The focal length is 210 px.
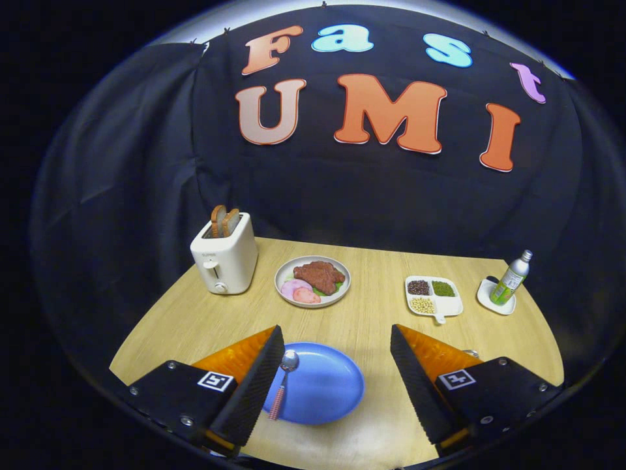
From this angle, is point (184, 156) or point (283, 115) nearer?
point (283, 115)

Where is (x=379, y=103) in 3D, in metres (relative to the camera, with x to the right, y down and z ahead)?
(0.189, -0.471, 0.517)

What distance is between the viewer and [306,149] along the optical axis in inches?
26.87

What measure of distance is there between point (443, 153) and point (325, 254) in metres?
0.54

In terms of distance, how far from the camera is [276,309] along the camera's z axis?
468 mm

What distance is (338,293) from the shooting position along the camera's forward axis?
49.8 cm

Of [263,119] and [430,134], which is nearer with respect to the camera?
[430,134]

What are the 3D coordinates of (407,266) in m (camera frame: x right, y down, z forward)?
(0.286, 0.107, 0.596)

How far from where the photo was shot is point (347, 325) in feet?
1.37

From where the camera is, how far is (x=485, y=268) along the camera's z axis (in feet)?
1.78

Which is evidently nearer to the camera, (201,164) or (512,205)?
(512,205)

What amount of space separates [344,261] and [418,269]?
230mm

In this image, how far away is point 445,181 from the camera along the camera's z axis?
1.925 ft

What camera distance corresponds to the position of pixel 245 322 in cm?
42.5

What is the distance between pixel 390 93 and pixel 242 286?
0.76 meters

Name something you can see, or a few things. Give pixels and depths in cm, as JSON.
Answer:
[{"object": "white toaster", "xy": [224, 259], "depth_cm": 44.5}, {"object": "small white saucer", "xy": [506, 307], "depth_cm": 35.9}, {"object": "spoon", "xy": [282, 382], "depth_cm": 28.5}, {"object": "wooden tabletop", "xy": [364, 320], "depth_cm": 42.5}, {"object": "blue plate", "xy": [323, 384], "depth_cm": 28.1}]

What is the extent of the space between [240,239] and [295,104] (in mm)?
537

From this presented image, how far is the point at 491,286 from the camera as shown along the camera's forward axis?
444 millimetres
